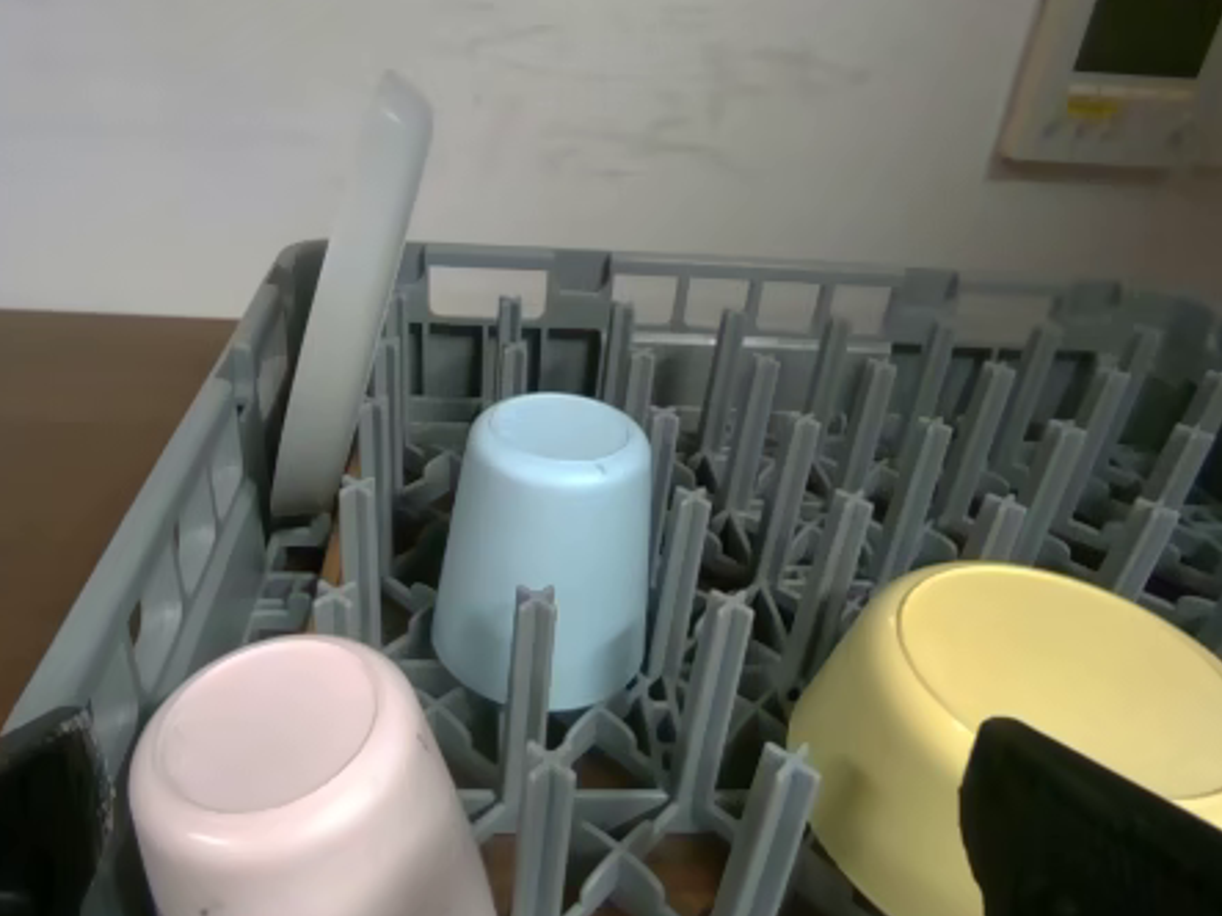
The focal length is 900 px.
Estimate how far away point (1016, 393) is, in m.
0.47
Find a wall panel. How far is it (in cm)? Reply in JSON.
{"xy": [1159, 48], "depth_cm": 55.8}
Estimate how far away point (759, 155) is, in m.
0.59
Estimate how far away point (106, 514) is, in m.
0.42
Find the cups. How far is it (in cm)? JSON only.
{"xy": [304, 787], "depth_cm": 16.8}
